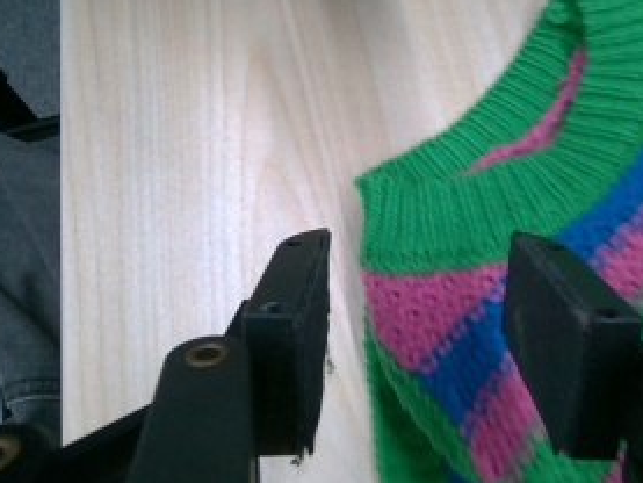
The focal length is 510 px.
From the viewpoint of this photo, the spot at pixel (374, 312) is 12.8 centimeters away.
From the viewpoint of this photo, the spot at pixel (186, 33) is 18.0 centimeters away.
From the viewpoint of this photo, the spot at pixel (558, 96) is 14.2 centimeters away.
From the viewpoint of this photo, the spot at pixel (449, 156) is 14.6 centimeters away.
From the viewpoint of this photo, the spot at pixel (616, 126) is 12.7 centimeters away.
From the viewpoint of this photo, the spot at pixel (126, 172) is 16.8 centimeters away.
